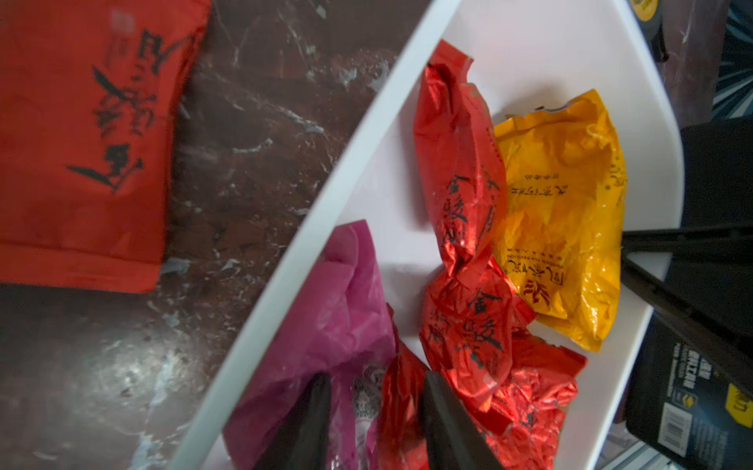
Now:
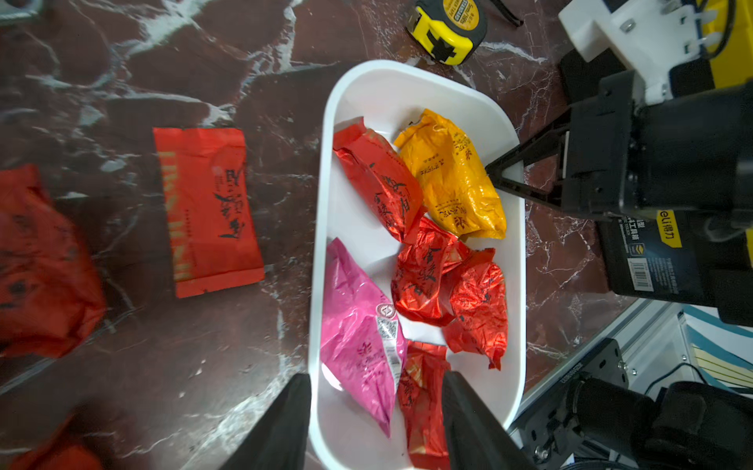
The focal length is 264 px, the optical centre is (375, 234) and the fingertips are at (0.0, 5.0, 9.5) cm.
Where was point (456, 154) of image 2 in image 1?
[606, 187]
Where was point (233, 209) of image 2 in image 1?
[127, 121]
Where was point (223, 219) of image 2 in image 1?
[95, 133]
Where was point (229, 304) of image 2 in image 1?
[57, 313]
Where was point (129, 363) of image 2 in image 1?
out of view
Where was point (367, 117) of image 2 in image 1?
[475, 65]
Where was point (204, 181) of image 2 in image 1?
[82, 31]
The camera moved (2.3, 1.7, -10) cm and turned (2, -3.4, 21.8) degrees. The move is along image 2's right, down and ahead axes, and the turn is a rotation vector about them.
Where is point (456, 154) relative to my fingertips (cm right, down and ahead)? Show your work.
In image 1: (606, 187)
Lens distortion: small
Without the rotation = (606, 187) rotated by (-2, 3.4, -21.8) degrees = (597, 105)
Shift in x = 597 - 456 = 141 px
Pixels from centre = 597 - 375 = 222 px
Depth = (focal length × move right - pixels from centre × move ahead) / shift = (264 × 2.3 - 222 × (-10)) / 141 = (607.2 - (-2220)) / 141 = 2827.2 / 141 = 20.1 cm
Right of the camera ≈ 6.2 cm
Down from the camera ≈ -5.7 cm
Offset = (right, down, depth) - fingertips = (6.2, -5.7, 20.1) - (0.0, 5.0, 9.5) = (6.2, -10.7, 10.6) cm
Between the fingers? no
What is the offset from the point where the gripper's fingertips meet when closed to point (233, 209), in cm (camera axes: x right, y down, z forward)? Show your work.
In image 1: (127, 121)
Lens distortion: small
Without the rotation = (127, 121) rotated by (-2, 3.4, -21.8) degrees = (136, 228)
Shift in x = 136 - 233 = -97 px
Pixels from centre = 136 - 375 = -239 px
Depth = (focal length × move right - pixels from centre × move ahead) / shift = (264 × 2.3 - (-239) × (-10)) / (-97) = (607.2 - 2390) / (-97) = -1782.8 / (-97) = 18.4 cm
Right of the camera = (x - centre x) × depth / focal length = (233 - 375) × 18.4 / 264 = -9.9 cm
Down from the camera = (y - centre y) × depth / focal length = (209 - 234) × 18.4 / 264 = -1.7 cm
Offset = (right, down, depth) - fingertips = (-9.9, -1.7, 18.4) - (0.0, 5.0, 9.5) = (-9.9, -6.7, 8.9) cm
Between the fingers? no
